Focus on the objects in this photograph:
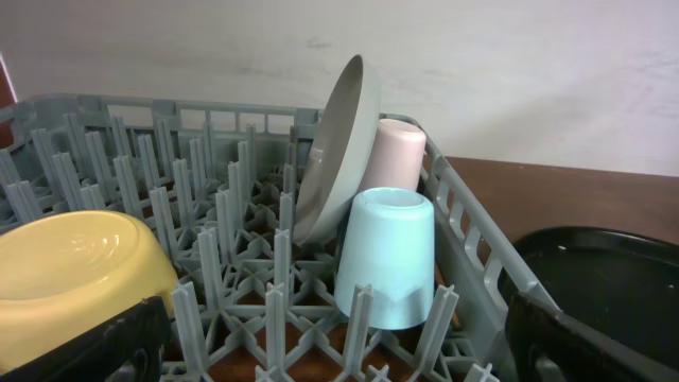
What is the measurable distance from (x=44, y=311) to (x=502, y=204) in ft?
1.660

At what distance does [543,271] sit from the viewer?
1.224 ft

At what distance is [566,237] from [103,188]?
1.865 ft

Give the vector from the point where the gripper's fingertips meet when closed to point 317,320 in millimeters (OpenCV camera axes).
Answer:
(-18, 74, 191)

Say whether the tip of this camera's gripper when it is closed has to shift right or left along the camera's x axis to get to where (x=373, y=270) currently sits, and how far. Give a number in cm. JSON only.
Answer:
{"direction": "right", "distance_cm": 2.4}

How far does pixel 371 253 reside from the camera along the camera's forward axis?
0.234 meters

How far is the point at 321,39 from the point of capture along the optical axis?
1.751 feet

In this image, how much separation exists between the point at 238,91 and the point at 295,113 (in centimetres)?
16.4

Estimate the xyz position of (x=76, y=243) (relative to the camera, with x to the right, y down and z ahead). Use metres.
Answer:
(-0.160, 0.032, 0.207)

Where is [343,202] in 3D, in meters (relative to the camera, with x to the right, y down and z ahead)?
(0.002, 0.008, 0.256)

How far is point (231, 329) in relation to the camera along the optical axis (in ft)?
0.877

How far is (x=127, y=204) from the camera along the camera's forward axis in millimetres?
374

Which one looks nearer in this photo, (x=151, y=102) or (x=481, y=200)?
(x=151, y=102)

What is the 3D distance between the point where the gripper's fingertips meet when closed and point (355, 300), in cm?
12.5

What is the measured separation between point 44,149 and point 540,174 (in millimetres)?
720

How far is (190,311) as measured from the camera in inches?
8.00

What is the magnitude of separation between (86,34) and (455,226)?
1.989ft

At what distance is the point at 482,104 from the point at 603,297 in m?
0.350

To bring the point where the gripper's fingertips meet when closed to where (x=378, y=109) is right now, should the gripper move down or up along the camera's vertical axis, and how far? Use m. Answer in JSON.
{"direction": "up", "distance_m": 0.094}

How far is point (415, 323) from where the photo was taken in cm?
23.9

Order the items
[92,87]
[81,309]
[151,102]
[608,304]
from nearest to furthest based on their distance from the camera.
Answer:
[81,309] → [608,304] → [151,102] → [92,87]

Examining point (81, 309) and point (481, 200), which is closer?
point (81, 309)

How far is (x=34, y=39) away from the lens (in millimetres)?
531

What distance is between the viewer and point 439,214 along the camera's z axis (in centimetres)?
34.7

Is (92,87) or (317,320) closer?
(317,320)

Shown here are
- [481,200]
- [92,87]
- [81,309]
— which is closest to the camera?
[81,309]

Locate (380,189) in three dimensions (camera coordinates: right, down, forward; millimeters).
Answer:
(30, -2, 262)
